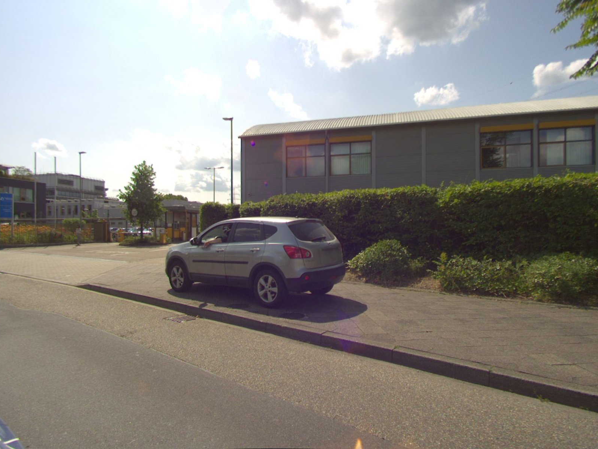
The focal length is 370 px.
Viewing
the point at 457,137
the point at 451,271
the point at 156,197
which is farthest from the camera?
the point at 156,197

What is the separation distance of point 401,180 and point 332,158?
14.0 feet

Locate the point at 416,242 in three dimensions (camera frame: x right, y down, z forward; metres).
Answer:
(3.58, 0.53, 11.61)

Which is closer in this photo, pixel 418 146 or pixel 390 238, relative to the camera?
pixel 390 238

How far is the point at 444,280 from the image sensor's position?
27.0ft

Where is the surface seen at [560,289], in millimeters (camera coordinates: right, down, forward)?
(4638, 1119, 6930)

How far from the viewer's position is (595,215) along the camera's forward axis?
784 cm

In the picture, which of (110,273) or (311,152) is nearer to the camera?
(110,273)

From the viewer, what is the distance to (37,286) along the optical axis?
9870mm

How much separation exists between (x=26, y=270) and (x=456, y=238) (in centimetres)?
1532

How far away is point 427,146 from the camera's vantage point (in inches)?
851

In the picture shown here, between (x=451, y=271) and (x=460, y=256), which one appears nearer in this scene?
(x=451, y=271)

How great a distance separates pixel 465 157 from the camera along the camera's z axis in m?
21.1

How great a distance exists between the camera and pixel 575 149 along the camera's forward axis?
20330 mm

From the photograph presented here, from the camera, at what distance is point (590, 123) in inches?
775

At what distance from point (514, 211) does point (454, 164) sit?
43.9ft

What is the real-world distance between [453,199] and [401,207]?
1.33m

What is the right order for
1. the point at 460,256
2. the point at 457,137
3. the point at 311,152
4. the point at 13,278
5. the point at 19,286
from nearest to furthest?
1. the point at 460,256
2. the point at 19,286
3. the point at 13,278
4. the point at 457,137
5. the point at 311,152

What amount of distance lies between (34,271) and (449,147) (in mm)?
20792

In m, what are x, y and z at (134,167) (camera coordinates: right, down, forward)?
(-14.32, -4.81, 31.63)

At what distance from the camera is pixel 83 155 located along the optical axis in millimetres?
33921

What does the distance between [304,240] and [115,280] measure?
6.18 metres

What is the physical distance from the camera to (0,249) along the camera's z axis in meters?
27.0
